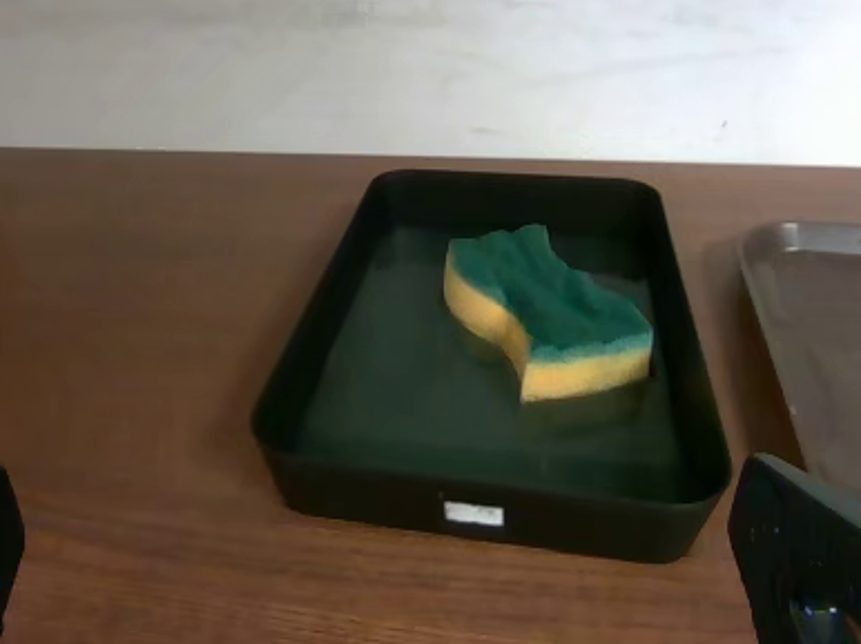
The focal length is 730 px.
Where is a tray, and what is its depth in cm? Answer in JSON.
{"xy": [407, 444], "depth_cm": 33.5}
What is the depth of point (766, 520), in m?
0.087
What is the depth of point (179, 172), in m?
0.628
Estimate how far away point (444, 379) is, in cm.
37.2
